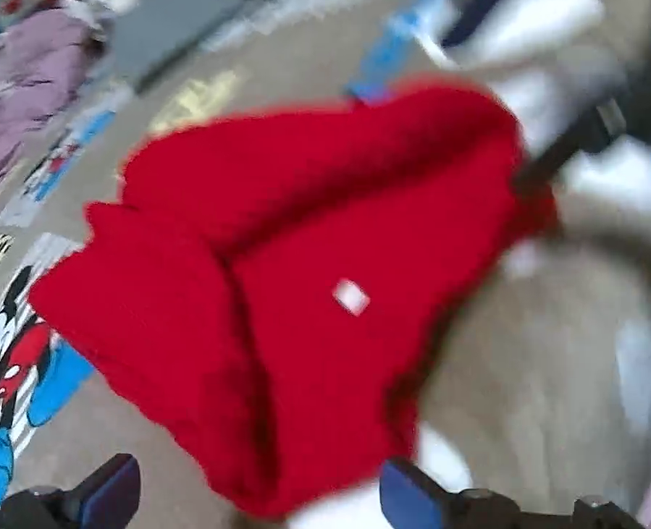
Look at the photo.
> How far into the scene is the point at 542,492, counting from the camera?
13.3 cm
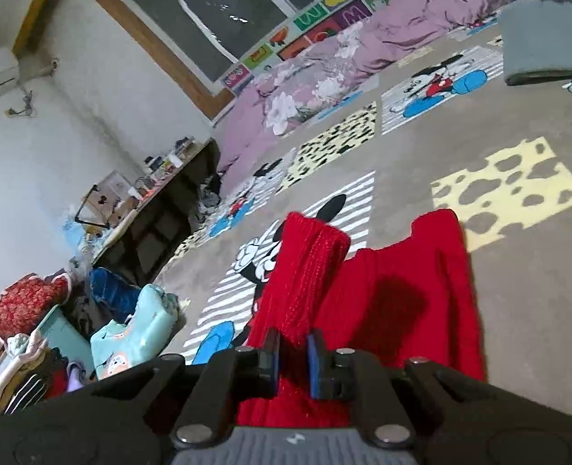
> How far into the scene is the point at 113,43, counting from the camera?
171.0 cm
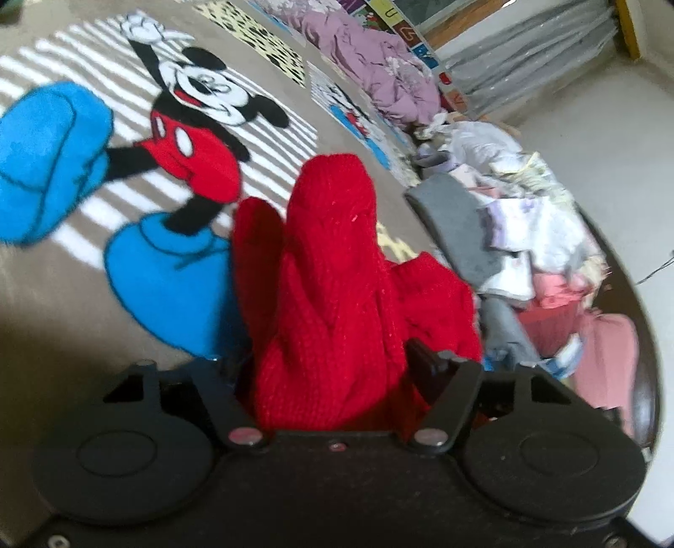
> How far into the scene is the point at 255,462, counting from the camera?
5.2 cm
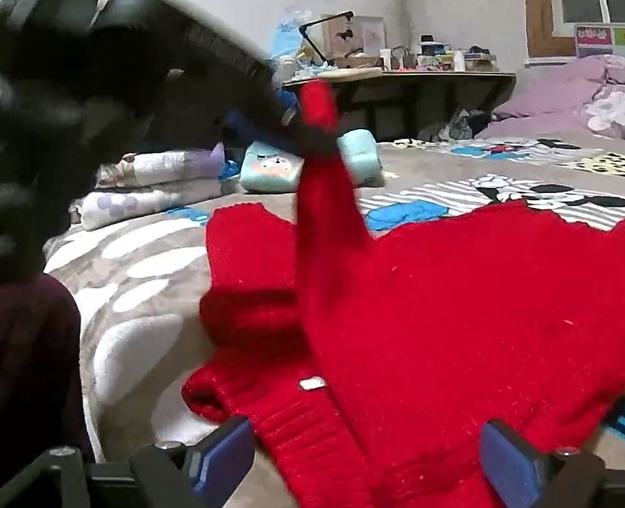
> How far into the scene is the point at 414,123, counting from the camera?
244.6 cm
